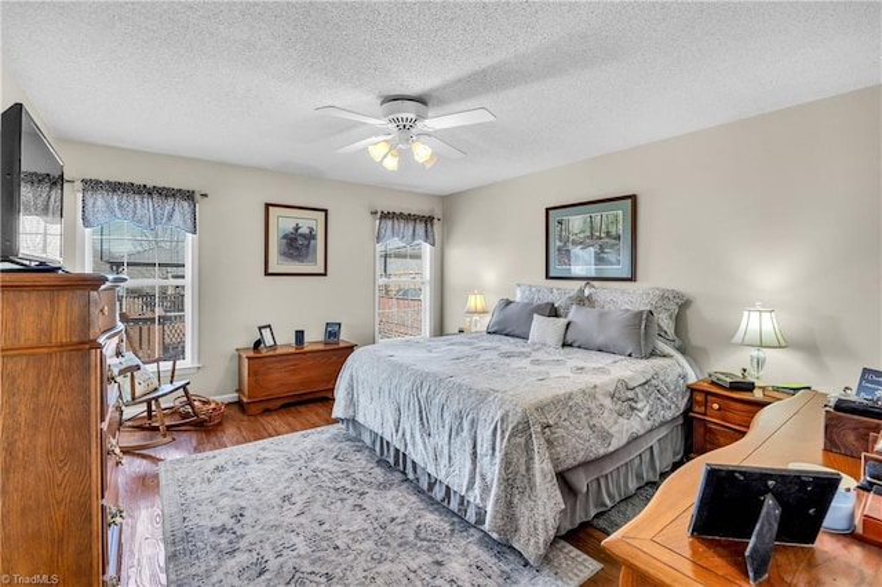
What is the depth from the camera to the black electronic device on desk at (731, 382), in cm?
269.2
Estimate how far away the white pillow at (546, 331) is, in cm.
347.1
